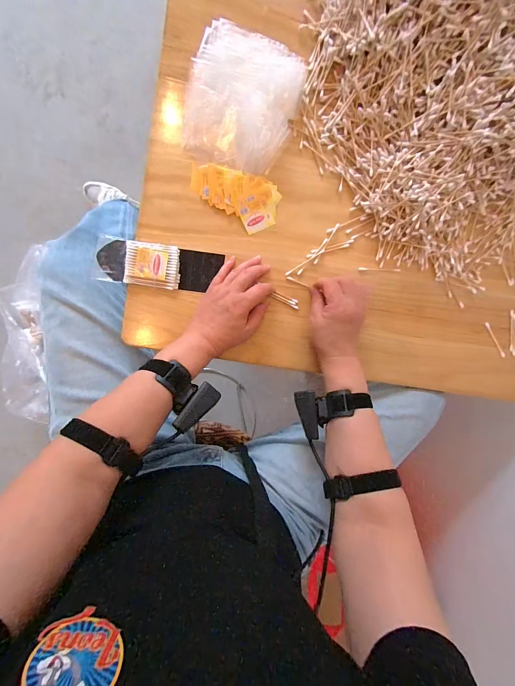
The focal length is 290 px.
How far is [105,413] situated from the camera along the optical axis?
0.313 meters

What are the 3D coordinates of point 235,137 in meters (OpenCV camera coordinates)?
(-0.032, -0.297, 0.418)

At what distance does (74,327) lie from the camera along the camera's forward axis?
0.449 m

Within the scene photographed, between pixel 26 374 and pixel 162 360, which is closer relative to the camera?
pixel 162 360

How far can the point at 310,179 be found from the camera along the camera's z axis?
0.452 m

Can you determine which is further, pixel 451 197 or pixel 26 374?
pixel 26 374

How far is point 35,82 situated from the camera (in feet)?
2.796

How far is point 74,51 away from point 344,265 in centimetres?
105.0

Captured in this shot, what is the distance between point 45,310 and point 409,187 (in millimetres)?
594

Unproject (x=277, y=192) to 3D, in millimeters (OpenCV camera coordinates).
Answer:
(31, -232, 444)

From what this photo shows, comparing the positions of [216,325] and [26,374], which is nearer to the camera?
[216,325]

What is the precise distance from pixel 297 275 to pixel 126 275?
0.261 meters

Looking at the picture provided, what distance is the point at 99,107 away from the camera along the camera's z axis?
0.880 meters

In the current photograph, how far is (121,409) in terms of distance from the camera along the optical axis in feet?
1.051

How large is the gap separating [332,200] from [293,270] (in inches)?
5.03

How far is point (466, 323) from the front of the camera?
1.658ft

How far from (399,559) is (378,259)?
0.402 meters

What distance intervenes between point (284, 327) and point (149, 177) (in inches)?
11.79

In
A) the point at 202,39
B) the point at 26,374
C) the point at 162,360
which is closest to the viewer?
the point at 162,360

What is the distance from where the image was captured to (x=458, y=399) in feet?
2.021

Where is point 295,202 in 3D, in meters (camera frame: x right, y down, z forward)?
(0.060, -0.222, 0.456)

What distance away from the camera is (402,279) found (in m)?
0.481

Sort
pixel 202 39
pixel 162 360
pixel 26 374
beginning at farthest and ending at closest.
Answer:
pixel 26 374, pixel 202 39, pixel 162 360
